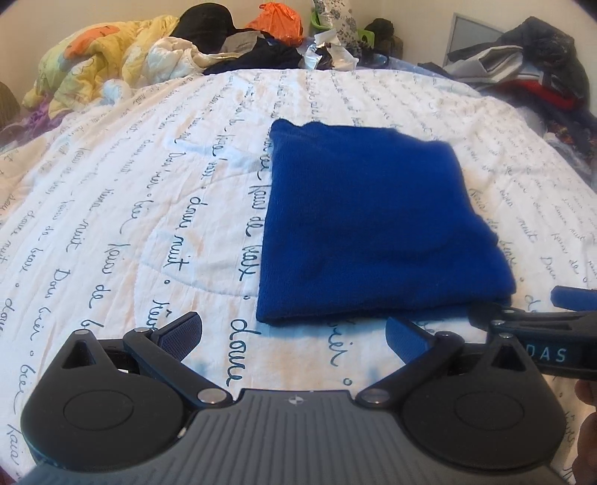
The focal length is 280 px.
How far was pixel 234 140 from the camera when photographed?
1.167ft

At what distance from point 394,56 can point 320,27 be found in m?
0.782

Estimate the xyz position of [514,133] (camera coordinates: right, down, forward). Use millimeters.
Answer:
(564, -296, 499)

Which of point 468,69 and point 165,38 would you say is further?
point 468,69

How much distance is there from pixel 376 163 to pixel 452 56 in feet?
7.255

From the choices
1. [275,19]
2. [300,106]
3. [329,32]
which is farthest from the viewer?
[275,19]

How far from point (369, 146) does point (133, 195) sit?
0.900 ft

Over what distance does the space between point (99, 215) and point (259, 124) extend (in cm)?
26.4

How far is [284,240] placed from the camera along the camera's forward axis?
0.205 metres

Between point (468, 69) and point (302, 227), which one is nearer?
point (302, 227)

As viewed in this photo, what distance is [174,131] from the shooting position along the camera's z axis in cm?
38.3

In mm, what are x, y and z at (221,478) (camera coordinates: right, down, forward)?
(-13, 40, 35)

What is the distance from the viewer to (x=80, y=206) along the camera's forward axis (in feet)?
0.857

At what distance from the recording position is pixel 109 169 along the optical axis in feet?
1.039

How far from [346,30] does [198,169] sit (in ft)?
8.164

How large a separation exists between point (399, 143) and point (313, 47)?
68.6cm

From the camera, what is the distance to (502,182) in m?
0.323

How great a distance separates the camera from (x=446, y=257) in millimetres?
197

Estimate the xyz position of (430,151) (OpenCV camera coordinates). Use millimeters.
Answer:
(164, -118, 292)

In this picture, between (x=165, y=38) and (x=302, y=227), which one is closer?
(x=302, y=227)

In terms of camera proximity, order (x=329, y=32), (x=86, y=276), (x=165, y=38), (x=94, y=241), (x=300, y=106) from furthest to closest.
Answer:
1. (x=329, y=32)
2. (x=165, y=38)
3. (x=300, y=106)
4. (x=94, y=241)
5. (x=86, y=276)

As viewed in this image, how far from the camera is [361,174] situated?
25.3cm

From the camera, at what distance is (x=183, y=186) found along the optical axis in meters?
0.285
